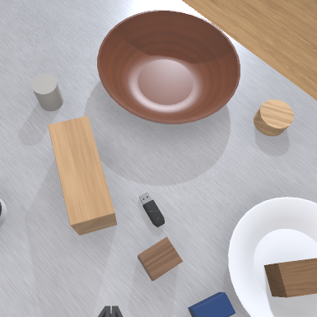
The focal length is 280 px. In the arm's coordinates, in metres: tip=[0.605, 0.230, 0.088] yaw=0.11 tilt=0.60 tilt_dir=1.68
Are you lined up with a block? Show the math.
Block: at (159, 258)
Going straight down, the gripper lands at: (119, 299)
Offset right in the image ≈ 0.042 m
Offset up in the image ≈ 0.041 m
Image right, in the arm's axes = (cos(yaw), sin(yaw)) = (cos(0.11), sin(0.11)) = (0.994, 0.110)
Image up, in the arm's axes = (-sin(yaw), cos(yaw)) = (-0.110, 0.994)
Move = offset right · image right + offset up · image up = 0.042 · (0.994, 0.110) + 0.041 · (-0.110, 0.994) = (0.037, 0.045) m
Target = tip + move = (0.605, 0.230) + (0.037, 0.045) = (0.642, 0.275) m
Distance to move = √(0.037² + 0.045²) = 0.058 m
Lined up (within 0.02 m)? 0.058 ≥ 0.02, so no
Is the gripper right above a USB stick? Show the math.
USB stick: at (152, 210)
Going straight down, the gripper lands at: (119, 299)
Offset right in the image ≈ 0.037 m
Offset up in the image ≈ 0.100 m
Image right, in the arm's axes = (cos(yaw), sin(yaw)) = (cos(0.11), sin(0.11)) = (0.994, 0.110)
Image up, in the arm's axes = (-sin(yaw), cos(yaw)) = (-0.110, 0.994)
Move = offset right · image right + offset up · image up = 0.037 · (0.994, 0.110) + 0.100 · (-0.110, 0.994) = (0.026, 0.103) m
Target = tip + move = (0.605, 0.230) + (0.026, 0.103) = (0.631, 0.333) m
Distance to move = √(0.026² + 0.103²) = 0.106 m
Lined up (within 0.02 m)? 0.106 ≥ 0.02, so no
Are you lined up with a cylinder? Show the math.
Cylinder: at (47, 91)
Going straight down, the gripper lands at: (119, 299)
Offset right in the image ≈ -0.093 m
Offset up in the image ≈ 0.248 m
Image right, in the arm's axes = (cos(yaw), sin(yaw)) = (cos(0.11), sin(0.11)) = (0.994, 0.110)
Image up, in the arm's axes = (-sin(yaw), cos(yaw)) = (-0.110, 0.994)
Move = offset right · image right + offset up · image up = -0.093 · (0.994, 0.110) + 0.248 · (-0.110, 0.994) = (-0.120, 0.236) m
Target = tip + move = (0.605, 0.230) + (-0.120, 0.236) = (0.485, 0.466) m
Distance to move = √((-0.120)² + 0.236²) = 0.265 m
Lined up (within 0.02 m)? 0.265 ≥ 0.02, so no
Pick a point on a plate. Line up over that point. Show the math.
Plate: at (294, 240)
Going straight down, the gripper lands at: (119, 299)
Offset right in the image ≈ 0.209 m
Offset up in the image ≈ 0.062 m
Image right, in the arm's axes = (cos(yaw), sin(yaw)) = (cos(0.11), sin(0.11)) = (0.994, 0.110)
Image up, in the arm's axes = (-sin(yaw), cos(yaw)) = (-0.110, 0.994)
Move = offset right · image right + offset up · image up = 0.209 · (0.994, 0.110) + 0.062 · (-0.110, 0.994) = (0.201, 0.085) m
Target = tip + move = (0.605, 0.230) + (0.201, 0.085) = (0.806, 0.315) m
Distance to move = √(0.201² + 0.085²) = 0.218 m
Already lined up (within 0.02 m)? 0.218 ≥ 0.02, so no
